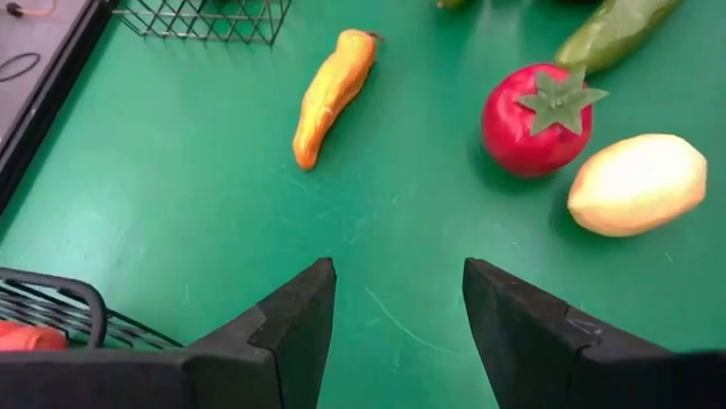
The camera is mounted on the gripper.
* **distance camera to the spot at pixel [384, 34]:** 34.3 cm
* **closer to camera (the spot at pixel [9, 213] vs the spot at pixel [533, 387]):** the spot at pixel [533, 387]
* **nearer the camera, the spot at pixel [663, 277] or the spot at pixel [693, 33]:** the spot at pixel [663, 277]
